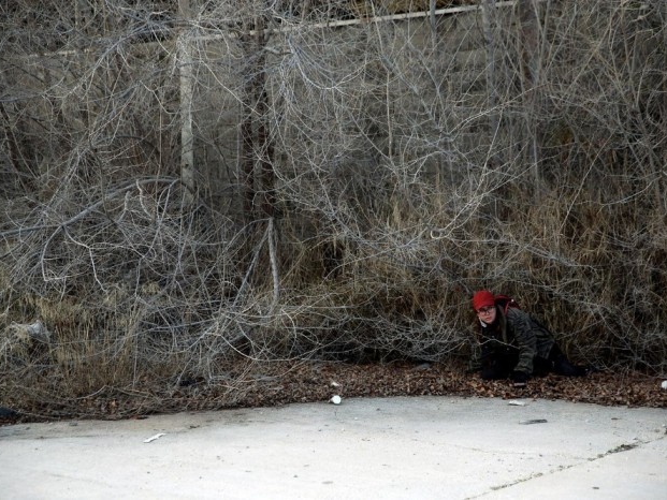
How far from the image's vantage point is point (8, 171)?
21985 mm

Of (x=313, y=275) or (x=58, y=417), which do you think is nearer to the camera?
(x=58, y=417)

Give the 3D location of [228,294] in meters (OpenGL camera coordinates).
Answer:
(-1.01, -0.43, -20.00)

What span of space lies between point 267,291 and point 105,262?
1499mm

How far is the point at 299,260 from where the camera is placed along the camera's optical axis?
20.2 meters

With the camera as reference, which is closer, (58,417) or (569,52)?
(58,417)

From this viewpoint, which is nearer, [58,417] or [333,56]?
[58,417]

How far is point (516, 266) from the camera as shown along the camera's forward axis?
18531mm

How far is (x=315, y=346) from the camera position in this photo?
63.4ft

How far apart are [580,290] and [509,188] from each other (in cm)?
184

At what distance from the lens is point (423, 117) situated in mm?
20656

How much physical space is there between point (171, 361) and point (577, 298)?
3.65 meters

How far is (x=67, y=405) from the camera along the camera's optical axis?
50.9 ft

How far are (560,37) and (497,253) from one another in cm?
250

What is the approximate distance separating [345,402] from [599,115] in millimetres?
4489

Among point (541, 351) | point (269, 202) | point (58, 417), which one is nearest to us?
point (58, 417)

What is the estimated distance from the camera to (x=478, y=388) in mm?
17109

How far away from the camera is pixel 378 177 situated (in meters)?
20.7

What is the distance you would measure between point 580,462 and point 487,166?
8.06 metres

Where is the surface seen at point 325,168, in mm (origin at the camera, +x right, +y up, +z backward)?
(-72, 776, -20031)

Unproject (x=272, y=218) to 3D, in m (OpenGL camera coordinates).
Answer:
(-0.61, 0.32, -20.86)

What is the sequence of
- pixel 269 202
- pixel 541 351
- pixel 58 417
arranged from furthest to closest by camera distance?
pixel 269 202
pixel 541 351
pixel 58 417

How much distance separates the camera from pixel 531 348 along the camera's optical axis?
1744 centimetres
